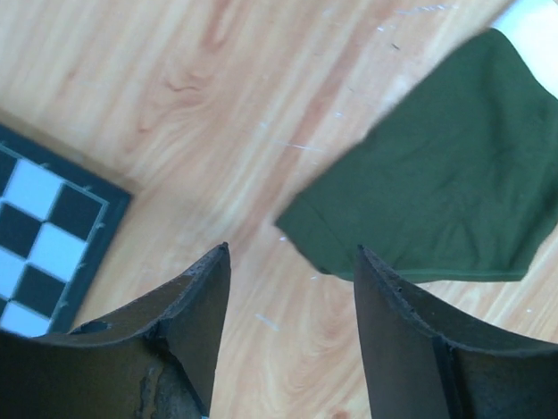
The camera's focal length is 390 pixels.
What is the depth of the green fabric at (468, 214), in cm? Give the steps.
Real span ≈ 15.3 cm
Opposite edges: (382, 120), (523, 274)
Span in the image = √((523 − 382)² + (274 − 120)²) = 209 px
Distance from the camera = focal length × real span ÷ span in the image = 390 × 15.3 ÷ 209 = 28.6 cm
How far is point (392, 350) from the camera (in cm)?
9.3
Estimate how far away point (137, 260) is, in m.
0.31
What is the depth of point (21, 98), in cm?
29.9
